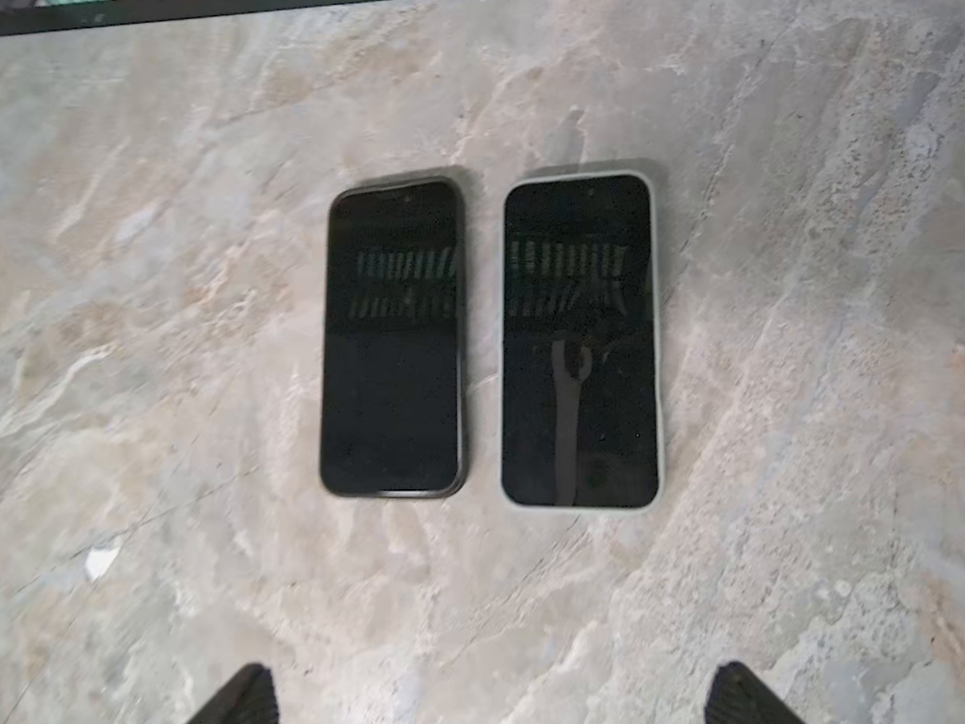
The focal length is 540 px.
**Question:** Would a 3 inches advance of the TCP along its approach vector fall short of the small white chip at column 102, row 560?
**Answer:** Yes.

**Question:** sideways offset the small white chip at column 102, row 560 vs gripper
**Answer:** 8.0 inches left.

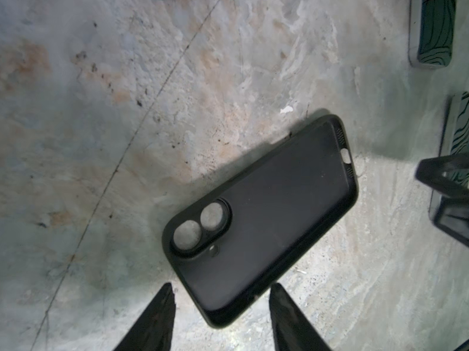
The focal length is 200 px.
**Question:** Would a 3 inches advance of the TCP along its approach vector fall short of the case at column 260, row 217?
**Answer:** No.

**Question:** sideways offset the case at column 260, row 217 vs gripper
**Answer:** 1.1 inches right.

